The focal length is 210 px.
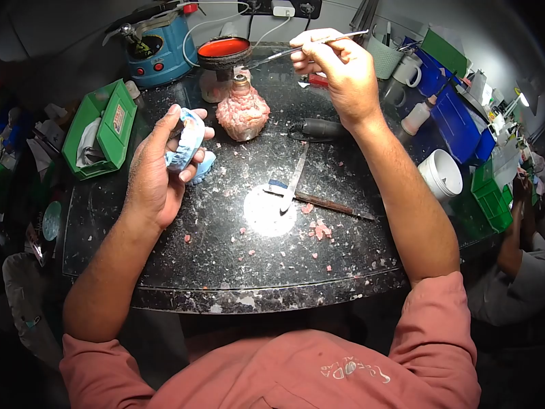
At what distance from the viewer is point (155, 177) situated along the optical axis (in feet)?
0.61

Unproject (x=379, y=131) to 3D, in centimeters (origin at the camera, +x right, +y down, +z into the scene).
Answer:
(11.8, -8.0, 19.9)

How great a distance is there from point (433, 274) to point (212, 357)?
0.35 metres

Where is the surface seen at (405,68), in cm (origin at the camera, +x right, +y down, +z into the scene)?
(38.0, -37.9, 40.5)

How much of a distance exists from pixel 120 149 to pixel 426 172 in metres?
0.55

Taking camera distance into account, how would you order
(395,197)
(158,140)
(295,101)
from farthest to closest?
(295,101) > (395,197) > (158,140)

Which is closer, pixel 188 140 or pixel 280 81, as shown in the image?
pixel 188 140

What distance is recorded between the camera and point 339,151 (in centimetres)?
33.8

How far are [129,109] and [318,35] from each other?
0.36 meters

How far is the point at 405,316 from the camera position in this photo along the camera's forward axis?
216mm

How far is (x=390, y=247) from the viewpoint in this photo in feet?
0.95

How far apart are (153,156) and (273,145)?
0.20m

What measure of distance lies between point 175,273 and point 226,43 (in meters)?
0.34

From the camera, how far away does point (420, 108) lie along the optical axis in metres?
0.32

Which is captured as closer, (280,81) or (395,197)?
(395,197)

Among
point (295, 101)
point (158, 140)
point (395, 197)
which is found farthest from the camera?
point (295, 101)

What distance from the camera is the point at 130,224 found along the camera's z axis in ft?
0.59

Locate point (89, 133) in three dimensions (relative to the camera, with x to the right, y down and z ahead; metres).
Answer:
(-0.324, -0.132, 0.251)

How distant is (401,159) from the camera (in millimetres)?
200

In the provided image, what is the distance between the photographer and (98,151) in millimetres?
248

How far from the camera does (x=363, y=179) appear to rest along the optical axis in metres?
0.33

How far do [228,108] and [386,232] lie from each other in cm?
30.2
